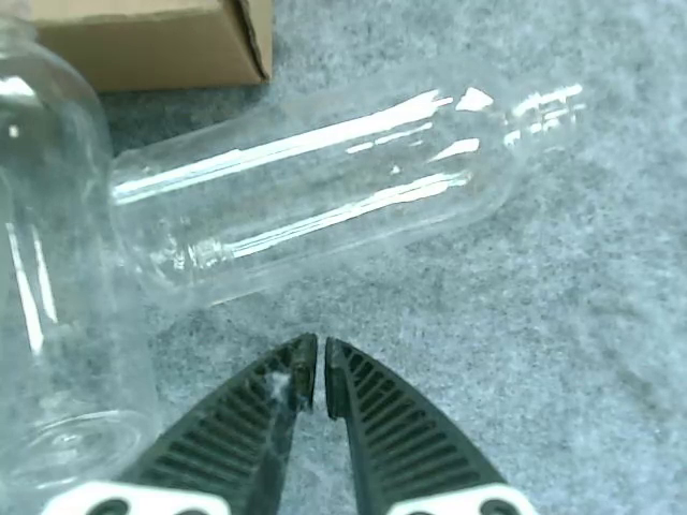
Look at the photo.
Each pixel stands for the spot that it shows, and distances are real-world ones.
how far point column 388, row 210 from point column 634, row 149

7.3 centimeters

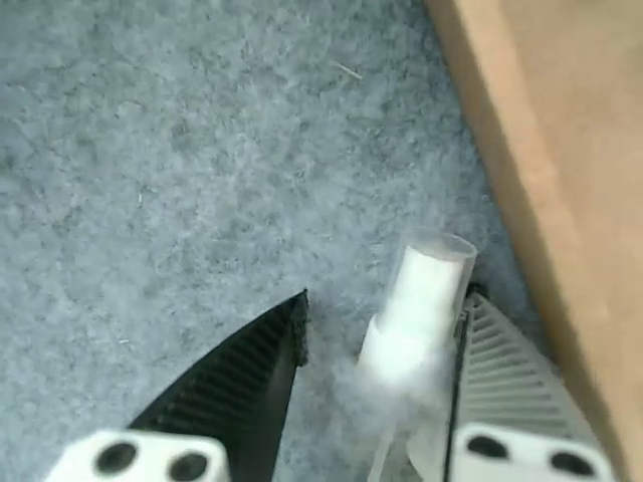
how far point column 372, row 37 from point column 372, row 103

1.4 centimeters

